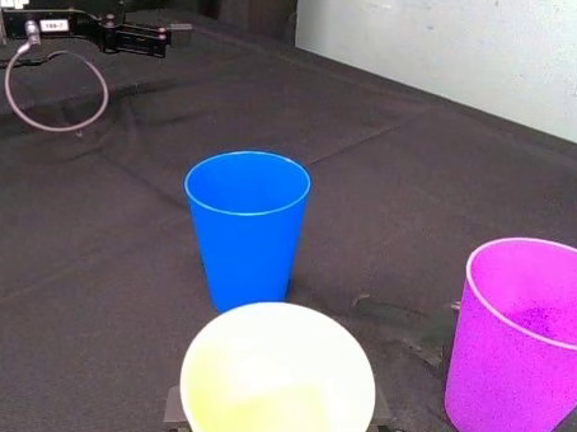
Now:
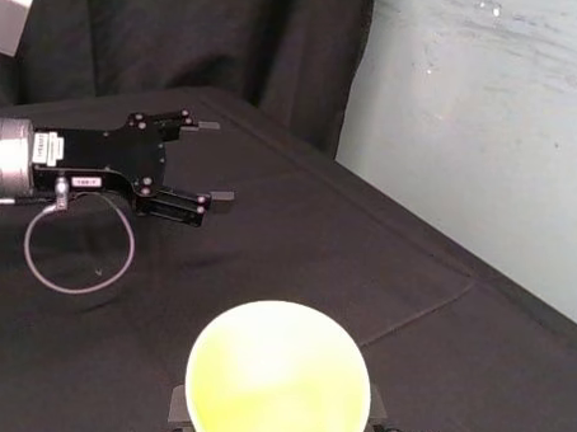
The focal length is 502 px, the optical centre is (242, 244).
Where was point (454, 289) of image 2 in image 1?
[408, 113]
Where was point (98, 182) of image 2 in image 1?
[65, 25]
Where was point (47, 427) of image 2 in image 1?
[49, 232]
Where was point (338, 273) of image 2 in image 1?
[301, 114]
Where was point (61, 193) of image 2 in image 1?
[32, 33]
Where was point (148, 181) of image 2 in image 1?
[111, 16]
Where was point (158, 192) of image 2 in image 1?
[121, 25]
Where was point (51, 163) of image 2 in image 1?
[18, 6]
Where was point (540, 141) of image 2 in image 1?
[481, 3]
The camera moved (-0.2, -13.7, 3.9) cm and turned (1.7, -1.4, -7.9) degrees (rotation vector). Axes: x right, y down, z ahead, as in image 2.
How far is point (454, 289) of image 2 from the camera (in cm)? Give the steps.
Match in image 1: (408, 113)
Lens distortion: small
With the camera's turn undone = (408, 113) rotated by (-1.7, 1.4, 7.9) degrees = (436, 153)
Parallax in y = 153 - 289 = -136 px
Pixels from centre = 153 - 244 = -91 px
Depth = (focal length * move down - pixels from centre * move ahead) / parallax = (502 * (-13.7) - (-91) * 3.9) / (-136) = (-6877.4 - (-354.9)) / (-136) = -6522.5 / (-136) = 48.0 cm
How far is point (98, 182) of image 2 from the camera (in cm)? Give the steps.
Match in image 1: (65, 25)
Lens distortion: small
With the camera's turn undone = (65, 25) rotated by (-1.7, 1.4, 7.9) degrees = (111, 23)
Parallax in y = 23 - 182 = -159 px
Pixels from centre = 23 - 244 = -221 px
Depth = (focal length * move down - pixels from centre * move ahead) / parallax = (502 * (-13.7) - (-221) * 3.9) / (-159) = (-6877.4 - (-861.9)) / (-159) = -6015.5 / (-159) = 37.8 cm
